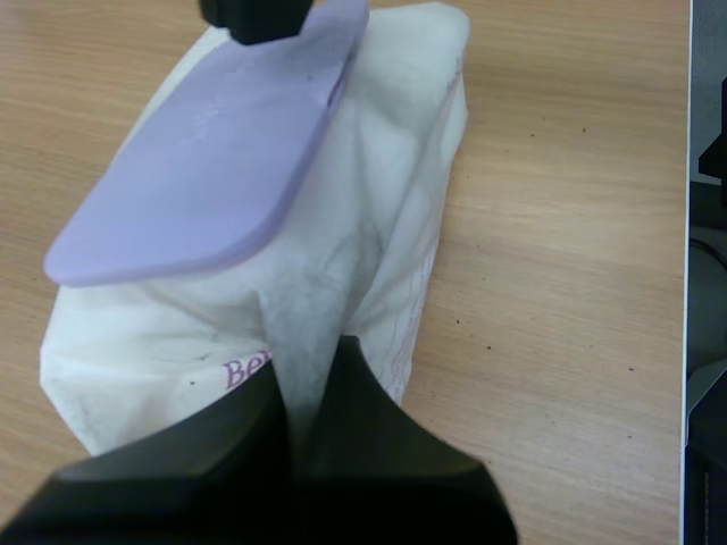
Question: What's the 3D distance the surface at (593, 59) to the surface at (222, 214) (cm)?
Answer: 23.9

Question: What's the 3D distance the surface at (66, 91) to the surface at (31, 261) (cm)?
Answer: 12.1

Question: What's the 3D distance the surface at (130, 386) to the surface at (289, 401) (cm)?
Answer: 5.6

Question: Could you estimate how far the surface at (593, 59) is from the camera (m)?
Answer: 0.242

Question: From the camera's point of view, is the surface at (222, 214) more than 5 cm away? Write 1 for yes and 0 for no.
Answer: 1

